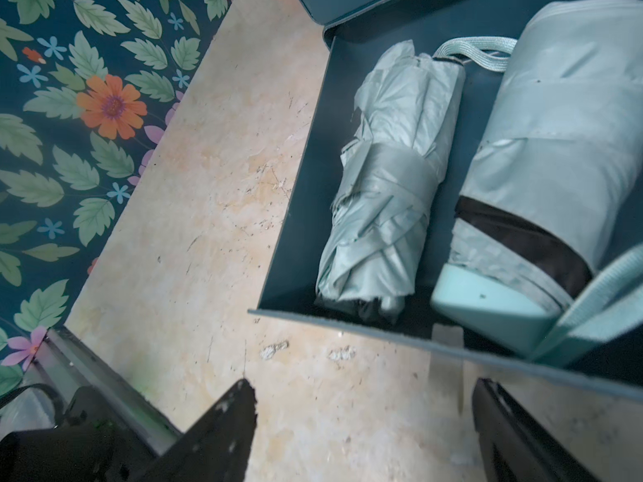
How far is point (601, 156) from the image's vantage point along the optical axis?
0.320ft

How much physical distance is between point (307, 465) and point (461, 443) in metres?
0.09

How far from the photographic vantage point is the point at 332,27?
186 millimetres

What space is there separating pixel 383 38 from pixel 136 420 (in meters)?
0.36

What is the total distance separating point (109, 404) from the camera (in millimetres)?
312

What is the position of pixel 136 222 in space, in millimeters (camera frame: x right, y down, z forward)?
(-282, -28, 468)

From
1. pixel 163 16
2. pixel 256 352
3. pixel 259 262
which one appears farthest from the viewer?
pixel 163 16

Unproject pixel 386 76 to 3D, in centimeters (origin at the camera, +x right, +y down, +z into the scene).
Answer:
(3.9, -9.2, 16.1)

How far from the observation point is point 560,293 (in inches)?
3.69

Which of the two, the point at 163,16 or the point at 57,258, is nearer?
the point at 57,258

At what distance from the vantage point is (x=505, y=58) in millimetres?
164

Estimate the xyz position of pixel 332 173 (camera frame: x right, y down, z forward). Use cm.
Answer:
(0.9, -4.2, 18.6)

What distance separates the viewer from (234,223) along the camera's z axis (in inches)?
12.15

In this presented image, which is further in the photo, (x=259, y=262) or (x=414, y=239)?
(x=259, y=262)

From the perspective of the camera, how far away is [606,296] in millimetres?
83

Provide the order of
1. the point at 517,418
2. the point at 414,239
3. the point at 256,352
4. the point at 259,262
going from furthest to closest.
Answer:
the point at 259,262 → the point at 256,352 → the point at 414,239 → the point at 517,418

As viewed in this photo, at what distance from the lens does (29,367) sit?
486 millimetres

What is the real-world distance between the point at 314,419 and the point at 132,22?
0.69 m

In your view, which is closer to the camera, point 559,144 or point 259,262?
point 559,144

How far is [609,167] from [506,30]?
0.389 feet

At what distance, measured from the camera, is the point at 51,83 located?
19.02 inches

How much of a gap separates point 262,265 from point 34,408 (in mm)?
388

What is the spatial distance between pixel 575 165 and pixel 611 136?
0.02m
